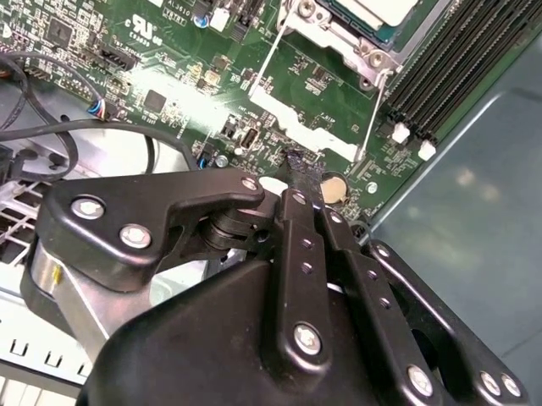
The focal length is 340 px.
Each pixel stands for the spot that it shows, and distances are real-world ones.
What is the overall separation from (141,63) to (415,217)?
0.600ft

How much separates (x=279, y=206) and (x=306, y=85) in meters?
0.10

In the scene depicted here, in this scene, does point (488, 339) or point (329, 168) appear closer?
point (488, 339)

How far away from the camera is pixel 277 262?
0.277 feet

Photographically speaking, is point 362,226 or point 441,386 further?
point 362,226

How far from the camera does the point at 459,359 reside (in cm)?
8.7

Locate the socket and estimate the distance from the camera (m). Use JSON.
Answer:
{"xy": [360, 59], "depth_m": 0.180}

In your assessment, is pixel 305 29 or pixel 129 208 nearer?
pixel 129 208

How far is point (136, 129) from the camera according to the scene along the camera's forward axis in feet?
0.65

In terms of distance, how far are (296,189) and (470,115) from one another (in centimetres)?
13.1

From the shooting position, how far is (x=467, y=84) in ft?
0.62

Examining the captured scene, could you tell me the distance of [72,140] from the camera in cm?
20.0

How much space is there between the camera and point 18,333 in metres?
0.18

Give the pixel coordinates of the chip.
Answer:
[373,8]

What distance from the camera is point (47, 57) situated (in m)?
0.18

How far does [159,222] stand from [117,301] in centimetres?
1.9

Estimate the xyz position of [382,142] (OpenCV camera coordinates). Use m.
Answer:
(0.071, -0.037, 0.210)

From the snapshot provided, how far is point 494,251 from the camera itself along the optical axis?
145 millimetres

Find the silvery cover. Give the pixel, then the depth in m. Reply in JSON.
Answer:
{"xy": [339, 38], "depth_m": 0.175}

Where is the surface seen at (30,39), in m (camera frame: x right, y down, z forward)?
(-0.130, -0.089, 0.181)
